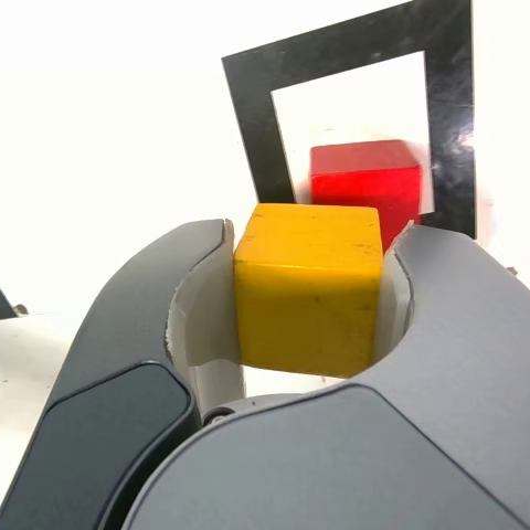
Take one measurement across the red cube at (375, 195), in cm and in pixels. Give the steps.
True size ≈ 4.1 cm
Opposite edges: (309, 195), (422, 195)
Apparent size = 422 - 309 = 113 px
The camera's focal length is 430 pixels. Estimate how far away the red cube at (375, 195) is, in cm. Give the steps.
Distance = focal length × true size / apparent size = 430 × 4.1 / 113 = 15.6 cm
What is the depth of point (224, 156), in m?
0.202
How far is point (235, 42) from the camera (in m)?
0.177
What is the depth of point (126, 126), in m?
0.202
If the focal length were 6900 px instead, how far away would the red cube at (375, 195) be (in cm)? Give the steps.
Distance = focal length × true size / apparent size = 6900 × 4.1 / 113 = 250.4 cm
